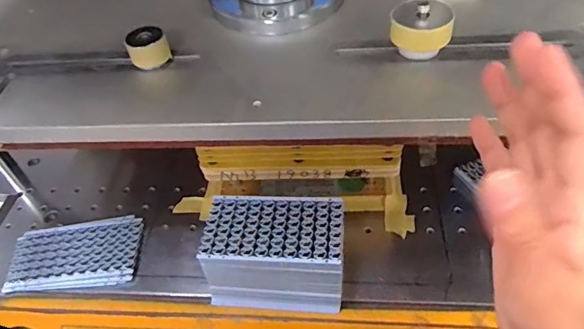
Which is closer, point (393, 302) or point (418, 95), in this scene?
point (418, 95)

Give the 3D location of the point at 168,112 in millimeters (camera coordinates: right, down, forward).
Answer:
(-99, -41, 363)

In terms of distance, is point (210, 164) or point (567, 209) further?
point (210, 164)

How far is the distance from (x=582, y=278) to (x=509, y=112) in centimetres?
9.3

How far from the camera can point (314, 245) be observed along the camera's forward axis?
14.34 inches

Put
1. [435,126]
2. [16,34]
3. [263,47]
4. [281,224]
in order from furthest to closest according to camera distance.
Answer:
[16,34]
[263,47]
[281,224]
[435,126]

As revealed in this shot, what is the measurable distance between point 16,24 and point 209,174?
27.5 cm

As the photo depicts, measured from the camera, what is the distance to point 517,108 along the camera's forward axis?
0.246m

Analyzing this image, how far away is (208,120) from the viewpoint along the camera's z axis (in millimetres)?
351

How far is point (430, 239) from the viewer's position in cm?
44.2

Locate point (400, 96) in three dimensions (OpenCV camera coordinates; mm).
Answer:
(83, -52, 351)

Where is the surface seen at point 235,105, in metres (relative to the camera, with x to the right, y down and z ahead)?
(-0.044, -0.046, 0.358)

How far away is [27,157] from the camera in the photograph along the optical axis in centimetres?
56.7

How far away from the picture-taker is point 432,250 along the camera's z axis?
1.421ft

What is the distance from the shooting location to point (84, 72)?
1.350 ft

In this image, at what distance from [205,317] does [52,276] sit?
0.524 ft

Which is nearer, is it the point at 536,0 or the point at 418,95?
the point at 418,95

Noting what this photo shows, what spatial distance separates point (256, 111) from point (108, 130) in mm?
118

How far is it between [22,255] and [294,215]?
28.9 cm

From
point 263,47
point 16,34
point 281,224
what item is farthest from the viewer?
point 16,34

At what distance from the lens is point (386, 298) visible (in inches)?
15.96

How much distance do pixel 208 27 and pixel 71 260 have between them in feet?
0.884

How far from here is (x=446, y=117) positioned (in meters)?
0.329
